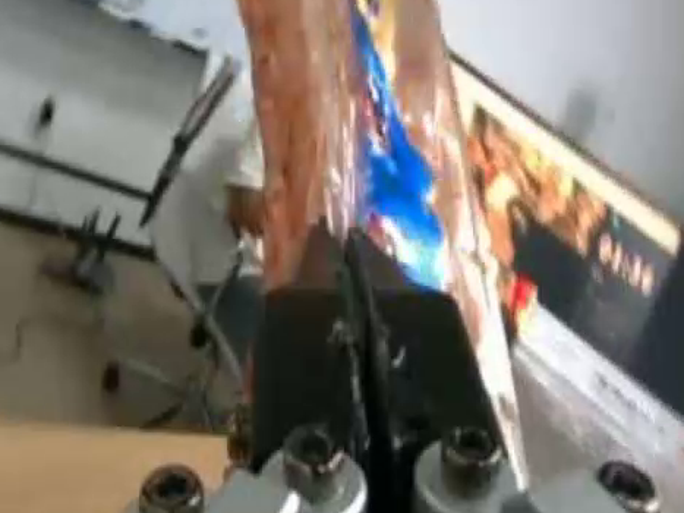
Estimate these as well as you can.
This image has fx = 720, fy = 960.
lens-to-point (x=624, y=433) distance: 0.52 m
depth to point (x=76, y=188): 3.11 m
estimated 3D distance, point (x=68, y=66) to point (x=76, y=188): 0.42 m
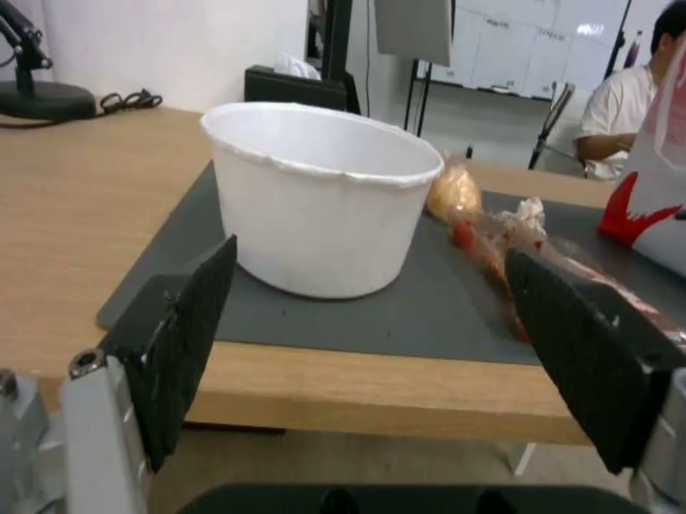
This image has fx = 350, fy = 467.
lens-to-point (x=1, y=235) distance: 0.31 m
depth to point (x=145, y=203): 0.41 m
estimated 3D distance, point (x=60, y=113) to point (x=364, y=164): 0.53 m
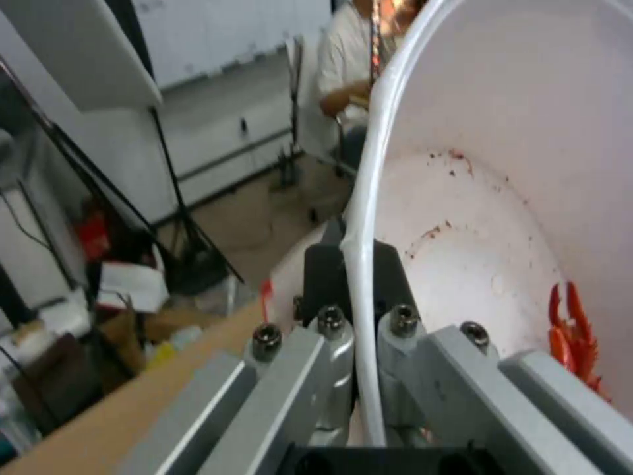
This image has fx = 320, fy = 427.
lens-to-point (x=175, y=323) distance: 1.58 m
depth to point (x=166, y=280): 1.98 m
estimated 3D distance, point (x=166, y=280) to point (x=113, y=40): 1.12 m
